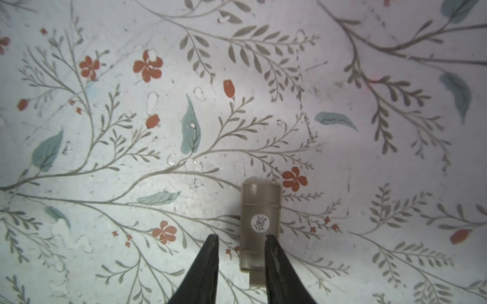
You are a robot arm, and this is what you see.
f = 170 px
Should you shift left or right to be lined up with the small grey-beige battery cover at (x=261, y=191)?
right
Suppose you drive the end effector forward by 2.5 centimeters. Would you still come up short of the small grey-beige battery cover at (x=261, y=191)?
No.
